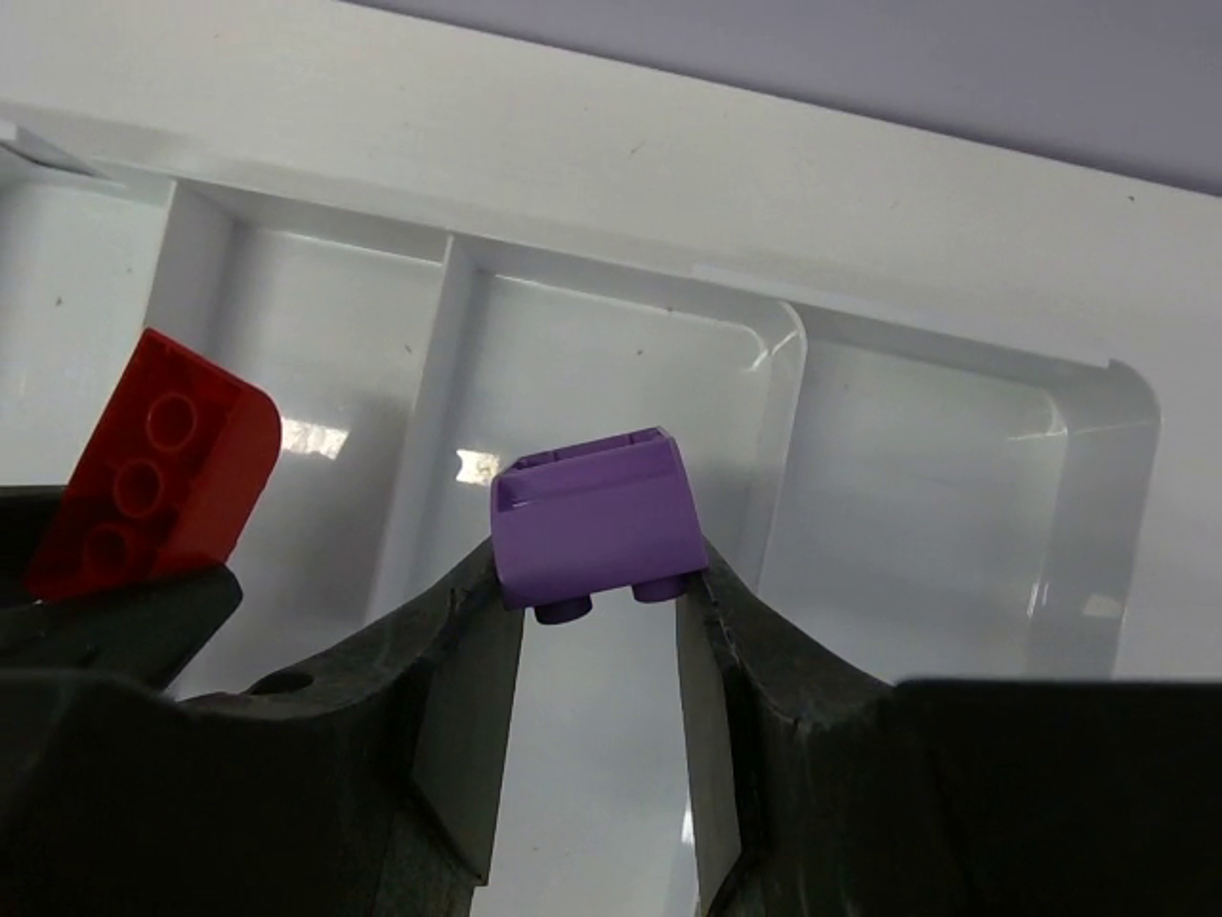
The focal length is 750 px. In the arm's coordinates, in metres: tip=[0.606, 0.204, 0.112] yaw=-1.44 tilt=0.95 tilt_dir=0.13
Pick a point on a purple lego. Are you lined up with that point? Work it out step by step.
Purple lego: at (592, 516)
Where the gripper would land if it went straight down: (598, 547)
Gap right in the picture ≈ 0.001 m
Gap up in the picture ≈ 0.006 m
Picture right, in the arm's axes = (cos(yaw), sin(yaw)) = (cos(-1.44), sin(-1.44)) = (0.130, -0.991)
Picture up, in the arm's axes = (-sin(yaw), cos(yaw)) = (0.991, 0.130)
Move = gap right * picture right + gap up * picture up = 0.001 * (0.130, -0.991) + 0.006 * (0.991, 0.130) = (0.006, 0.000) m
Goal = tip + move = (0.606, 0.204) + (0.006, 0.000) = (0.612, 0.204) m
Length of the move = sqrt(0.006^2 + 0.000^2) = 0.006 m
Lined up (within 0.02 m)? 0.006 < 0.02, so yes
